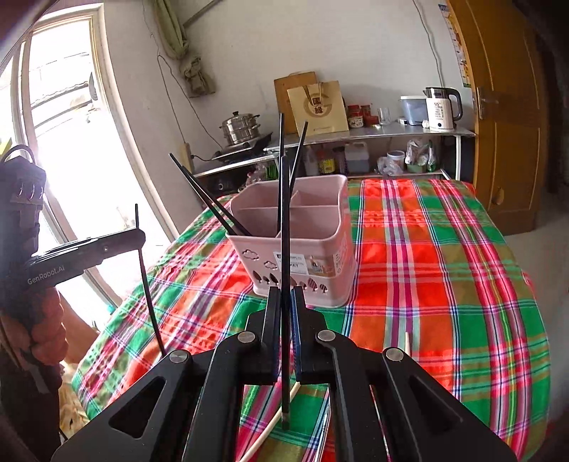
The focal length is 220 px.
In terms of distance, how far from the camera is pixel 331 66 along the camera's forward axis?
3.668ft

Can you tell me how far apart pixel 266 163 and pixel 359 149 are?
0.617m

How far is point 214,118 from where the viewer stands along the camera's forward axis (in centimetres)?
157.9

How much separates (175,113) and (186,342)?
5.119 ft

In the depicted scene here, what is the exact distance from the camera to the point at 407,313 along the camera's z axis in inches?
8.75

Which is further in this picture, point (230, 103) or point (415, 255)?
point (230, 103)

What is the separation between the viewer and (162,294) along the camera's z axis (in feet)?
1.250

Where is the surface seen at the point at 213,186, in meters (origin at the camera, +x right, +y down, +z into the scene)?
(-0.532, -0.399, 1.577)

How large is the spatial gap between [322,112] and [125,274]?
221.9cm

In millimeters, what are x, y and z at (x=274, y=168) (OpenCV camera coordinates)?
(-54, -427, 1303)

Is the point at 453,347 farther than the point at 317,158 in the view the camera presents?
No

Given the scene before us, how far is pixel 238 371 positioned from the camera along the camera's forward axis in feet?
0.204

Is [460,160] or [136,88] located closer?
[460,160]

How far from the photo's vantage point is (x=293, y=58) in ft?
3.759

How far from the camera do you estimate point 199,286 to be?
0.369 m

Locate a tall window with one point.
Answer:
[68, 117]

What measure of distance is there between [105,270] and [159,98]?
1610 millimetres

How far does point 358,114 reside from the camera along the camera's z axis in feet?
3.935
